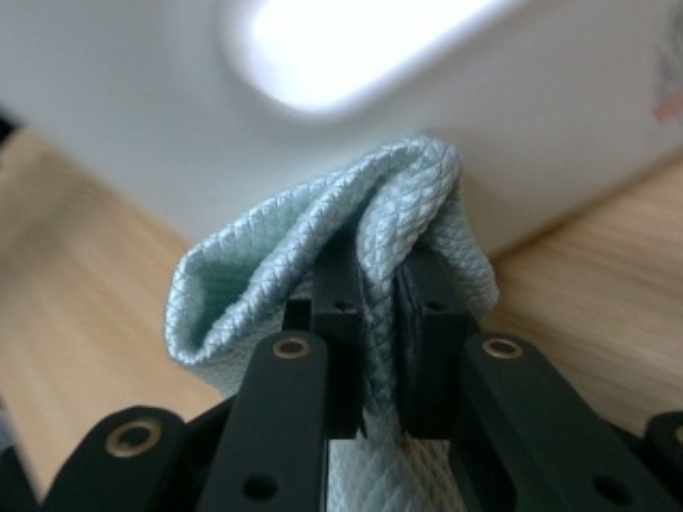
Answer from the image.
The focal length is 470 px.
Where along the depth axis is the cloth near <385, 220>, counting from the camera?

9.2 cm

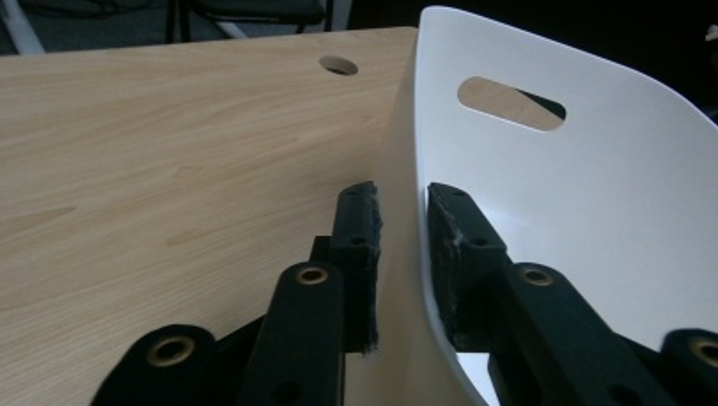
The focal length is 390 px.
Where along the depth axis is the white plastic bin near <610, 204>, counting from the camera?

24.8 cm

